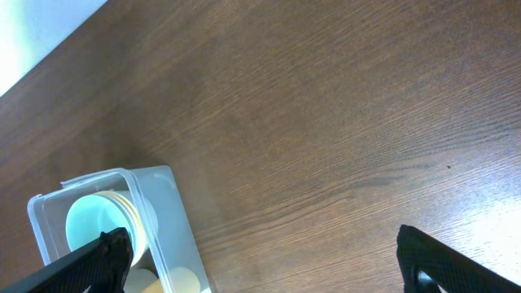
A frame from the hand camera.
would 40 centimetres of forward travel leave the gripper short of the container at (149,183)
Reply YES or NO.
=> NO.
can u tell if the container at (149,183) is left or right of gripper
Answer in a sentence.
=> Relative to the gripper, the container at (149,183) is on the left.
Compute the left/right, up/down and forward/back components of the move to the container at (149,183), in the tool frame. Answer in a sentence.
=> The hand-frame displacement from the fingertips to the container at (149,183) is 14.1 centimetres to the left, 11.3 centimetres down and 21.4 centimetres forward.
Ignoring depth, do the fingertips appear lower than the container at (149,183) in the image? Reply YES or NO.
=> YES.
